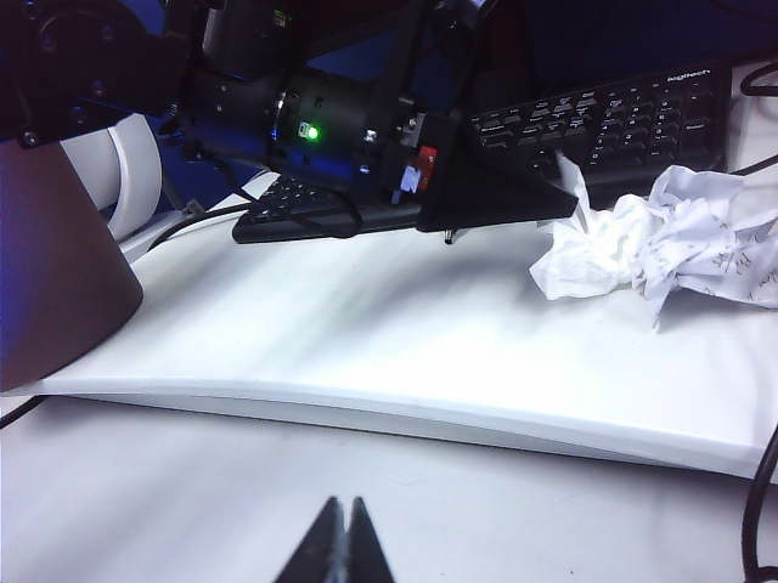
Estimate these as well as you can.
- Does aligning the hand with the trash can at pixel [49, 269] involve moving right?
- no
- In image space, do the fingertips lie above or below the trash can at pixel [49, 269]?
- below
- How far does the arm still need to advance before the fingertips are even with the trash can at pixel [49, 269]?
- 31.1 cm
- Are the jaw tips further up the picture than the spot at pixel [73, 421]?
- no
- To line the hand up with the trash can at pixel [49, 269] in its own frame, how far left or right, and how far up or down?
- left: 26.9 cm, then down: 13.2 cm
